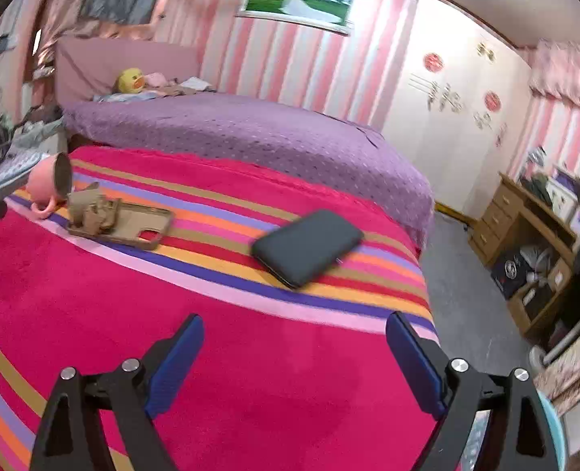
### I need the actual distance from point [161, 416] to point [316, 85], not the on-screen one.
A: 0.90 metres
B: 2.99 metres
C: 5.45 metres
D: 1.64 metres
B

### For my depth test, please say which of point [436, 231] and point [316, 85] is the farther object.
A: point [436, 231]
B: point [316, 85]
B

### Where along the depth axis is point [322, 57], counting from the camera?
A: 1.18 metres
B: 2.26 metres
B

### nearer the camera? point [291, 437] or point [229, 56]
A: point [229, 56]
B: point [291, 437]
B

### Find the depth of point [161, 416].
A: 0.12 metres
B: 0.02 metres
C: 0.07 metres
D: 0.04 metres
A

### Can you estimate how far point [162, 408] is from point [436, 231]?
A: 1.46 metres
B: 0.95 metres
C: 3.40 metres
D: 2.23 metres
D

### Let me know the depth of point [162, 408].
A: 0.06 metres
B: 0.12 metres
A

